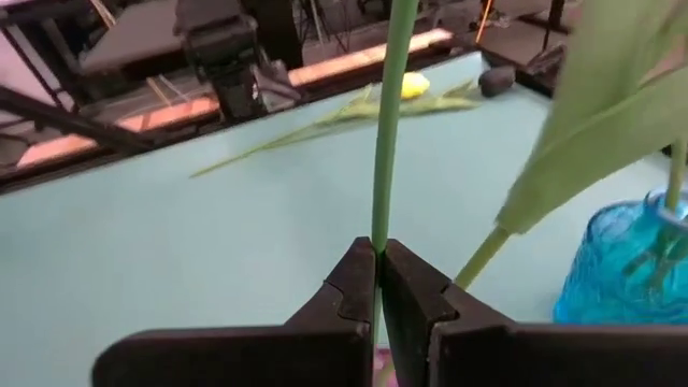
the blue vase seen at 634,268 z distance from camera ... 6in.
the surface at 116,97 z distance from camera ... 119in.
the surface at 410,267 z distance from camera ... 3in.
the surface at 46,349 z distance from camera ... 11in.
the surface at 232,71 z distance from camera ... 18in.
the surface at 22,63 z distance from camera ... 101in.
